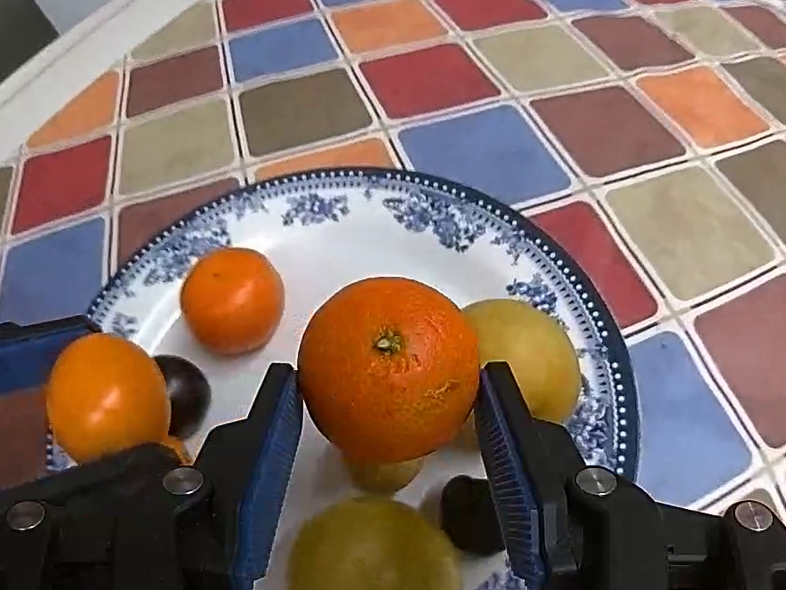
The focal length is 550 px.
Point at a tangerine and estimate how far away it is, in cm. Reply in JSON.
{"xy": [389, 370], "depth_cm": 10.6}
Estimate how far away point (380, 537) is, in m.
0.121
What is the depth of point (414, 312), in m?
0.113
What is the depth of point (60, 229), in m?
0.262
